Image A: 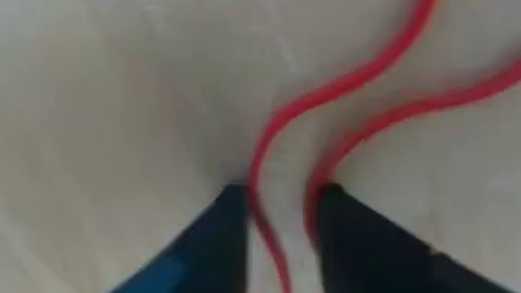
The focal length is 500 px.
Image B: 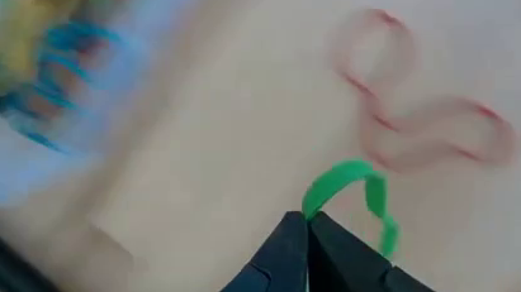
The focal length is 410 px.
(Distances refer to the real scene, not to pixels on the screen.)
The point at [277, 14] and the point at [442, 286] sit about 19.8 centimetres from each other.
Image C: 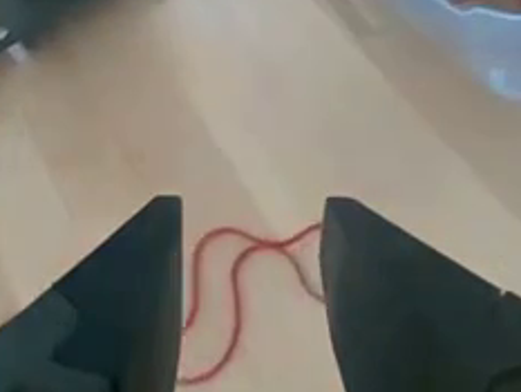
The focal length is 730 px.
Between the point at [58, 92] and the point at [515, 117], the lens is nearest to the point at [515, 117].
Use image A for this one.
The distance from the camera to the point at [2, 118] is 9.2 centimetres.
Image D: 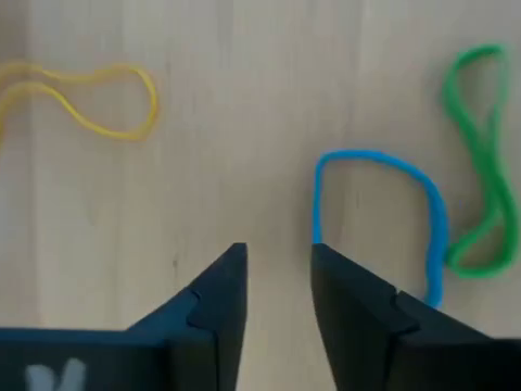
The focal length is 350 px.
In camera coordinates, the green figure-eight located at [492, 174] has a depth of 12.1 centimetres.
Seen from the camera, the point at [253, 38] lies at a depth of 13.2 centimetres.
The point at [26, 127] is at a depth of 15.6 centimetres.
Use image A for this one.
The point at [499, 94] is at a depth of 8.9 centimetres.
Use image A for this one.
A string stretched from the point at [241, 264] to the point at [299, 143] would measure 2.6 centimetres.
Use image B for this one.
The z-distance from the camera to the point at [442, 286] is 25.3 centimetres.
